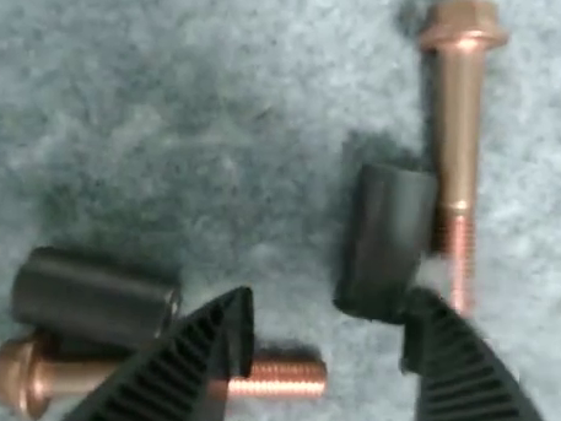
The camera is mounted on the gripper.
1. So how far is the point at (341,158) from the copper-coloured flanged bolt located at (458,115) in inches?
1.1 inches
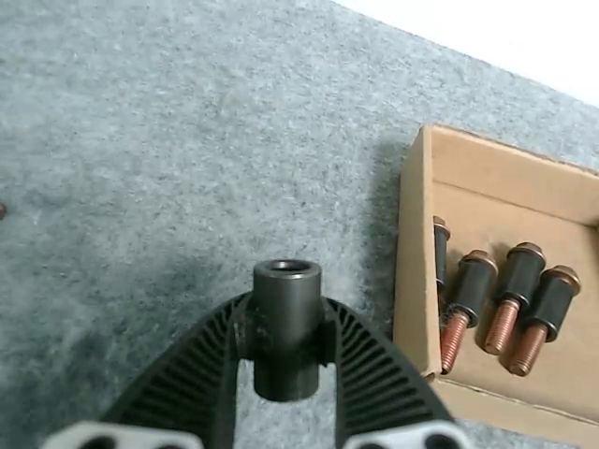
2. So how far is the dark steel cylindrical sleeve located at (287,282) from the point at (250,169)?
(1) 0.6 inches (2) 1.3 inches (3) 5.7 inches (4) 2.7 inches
(3)
